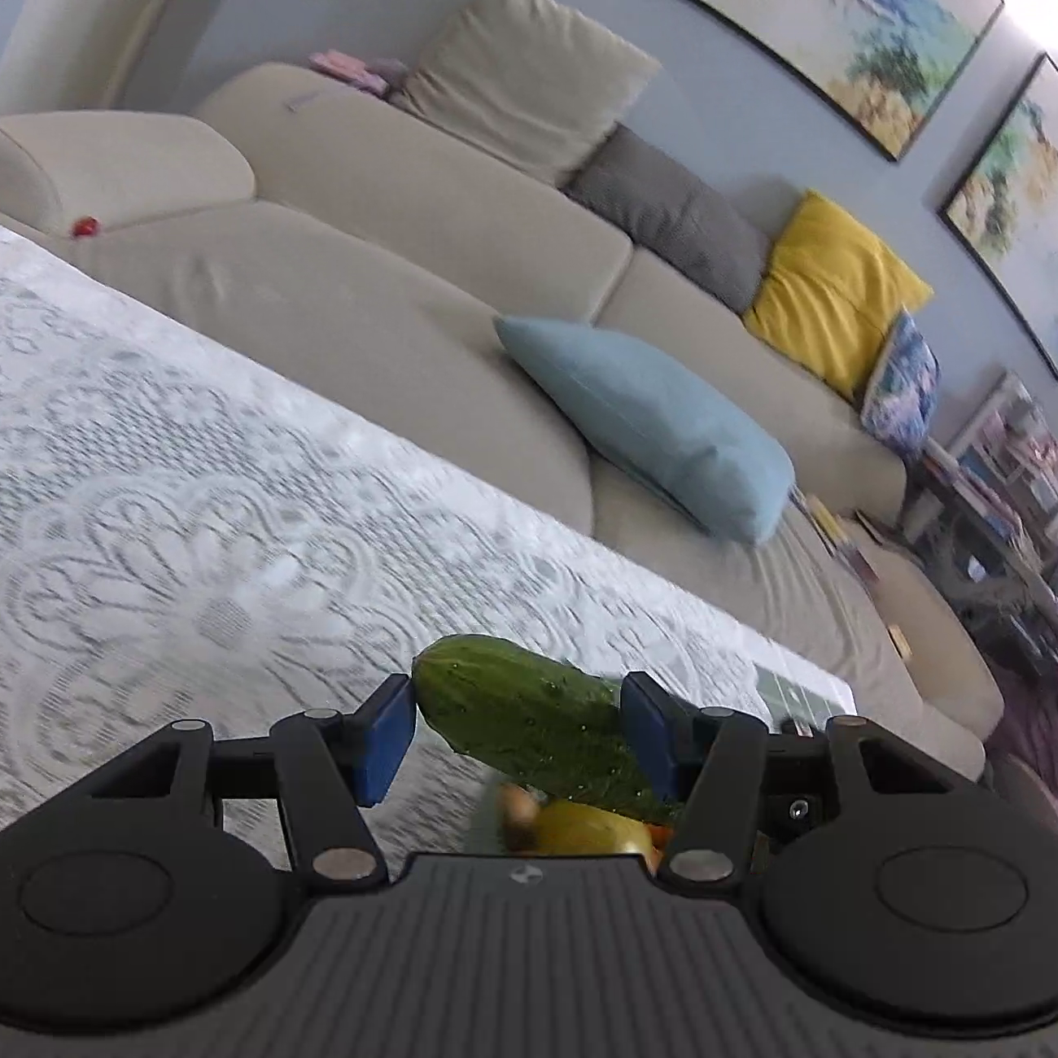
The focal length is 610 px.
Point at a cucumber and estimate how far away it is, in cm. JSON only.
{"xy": [532, 718], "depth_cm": 14.7}
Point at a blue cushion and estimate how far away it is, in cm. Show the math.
Location: (636, 402)
Edge pixels: (515, 317), (782, 511)
Size in the image = sqrt((782 - 515)^2 + (511 - 317)^2) = 330 px
Real size ≈ 43.7 cm
Depth = focal length * real size / size in the image = 610 * 43.7 / 330 = 80.8 cm
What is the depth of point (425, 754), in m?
0.301
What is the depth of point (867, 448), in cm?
134.9
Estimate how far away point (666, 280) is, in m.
1.192
